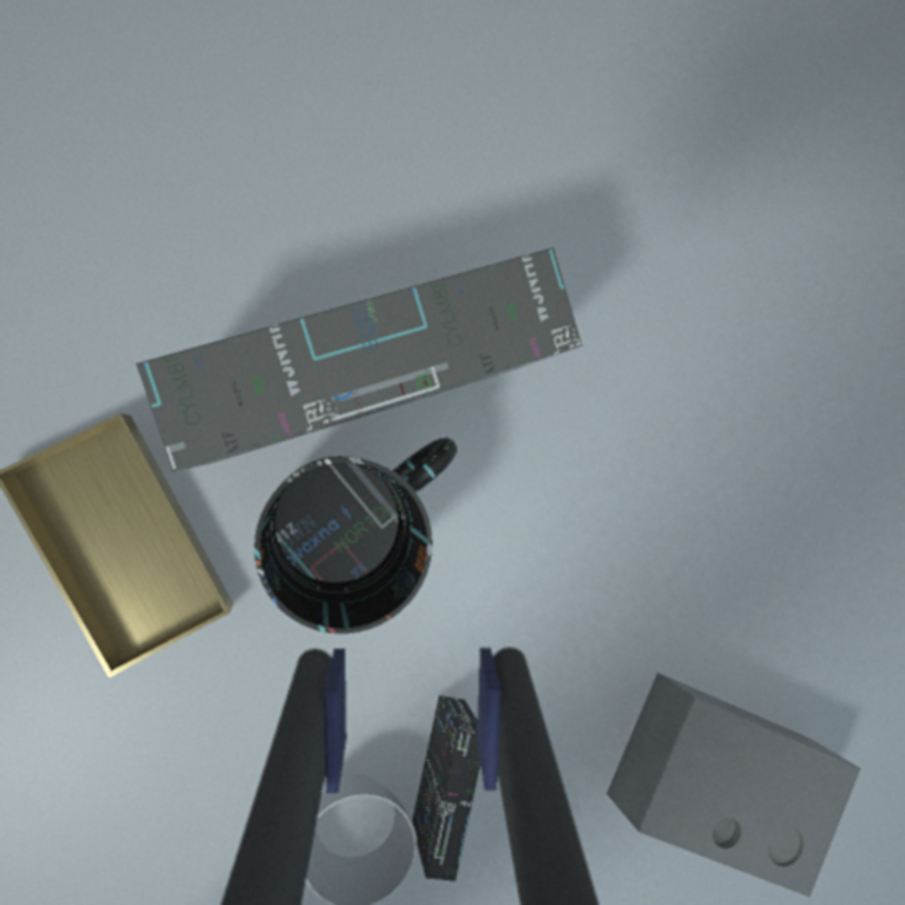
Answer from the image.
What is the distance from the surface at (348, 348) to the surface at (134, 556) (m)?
around 0.18 m

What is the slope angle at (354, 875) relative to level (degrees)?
around 77°

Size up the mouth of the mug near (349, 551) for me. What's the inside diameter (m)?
around 0.07 m

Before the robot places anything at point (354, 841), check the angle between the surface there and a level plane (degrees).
around 0°

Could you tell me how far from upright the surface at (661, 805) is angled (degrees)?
around 89°

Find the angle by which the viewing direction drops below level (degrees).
around 79°

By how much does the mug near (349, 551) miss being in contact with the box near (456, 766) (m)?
around 0.08 m

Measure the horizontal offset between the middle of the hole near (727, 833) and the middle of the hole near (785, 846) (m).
around 0.04 m

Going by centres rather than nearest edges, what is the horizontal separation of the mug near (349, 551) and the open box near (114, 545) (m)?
around 0.11 m

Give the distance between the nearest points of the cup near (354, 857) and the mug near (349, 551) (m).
around 0.10 m

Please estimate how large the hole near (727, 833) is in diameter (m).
around 0.02 m

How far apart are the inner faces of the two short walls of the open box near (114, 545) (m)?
around 0.11 m

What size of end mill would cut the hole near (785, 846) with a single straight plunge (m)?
around 0.02 m

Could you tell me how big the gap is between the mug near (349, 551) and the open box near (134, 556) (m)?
around 0.03 m

